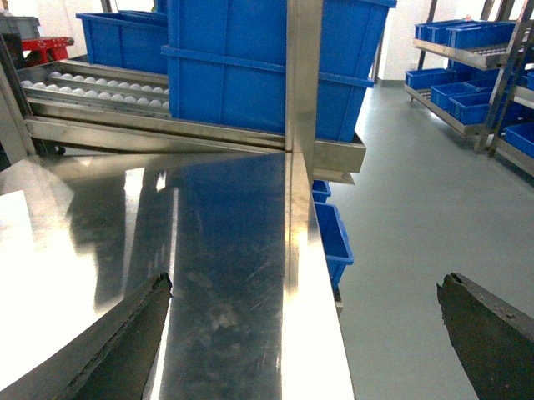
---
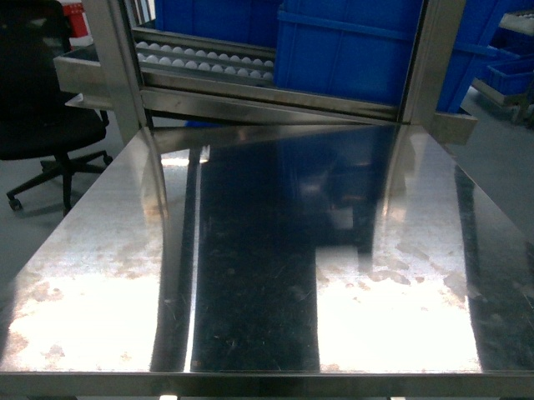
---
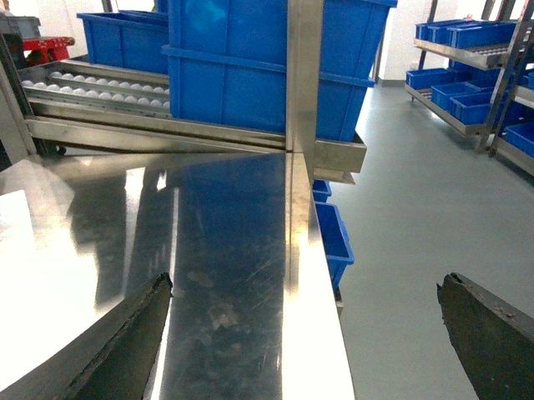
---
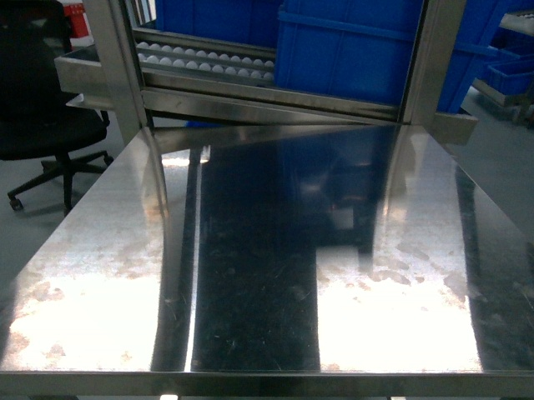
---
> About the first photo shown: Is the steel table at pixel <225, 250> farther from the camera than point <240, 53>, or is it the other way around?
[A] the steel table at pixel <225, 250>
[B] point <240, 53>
[B] point <240, 53>
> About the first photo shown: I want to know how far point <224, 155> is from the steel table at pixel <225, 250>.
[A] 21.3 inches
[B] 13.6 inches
[B] 13.6 inches
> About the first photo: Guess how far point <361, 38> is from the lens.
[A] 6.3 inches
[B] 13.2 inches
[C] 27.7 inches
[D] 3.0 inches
[C] 27.7 inches
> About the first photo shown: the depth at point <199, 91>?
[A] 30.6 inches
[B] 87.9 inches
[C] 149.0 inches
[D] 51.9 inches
[A] 30.6 inches
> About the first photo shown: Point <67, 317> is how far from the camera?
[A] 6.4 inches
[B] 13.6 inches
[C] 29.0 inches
[B] 13.6 inches
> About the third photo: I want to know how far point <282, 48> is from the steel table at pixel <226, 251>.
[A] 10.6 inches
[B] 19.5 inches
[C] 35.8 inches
[B] 19.5 inches
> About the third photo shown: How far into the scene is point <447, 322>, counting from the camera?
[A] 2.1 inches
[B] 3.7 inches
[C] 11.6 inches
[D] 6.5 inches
[B] 3.7 inches
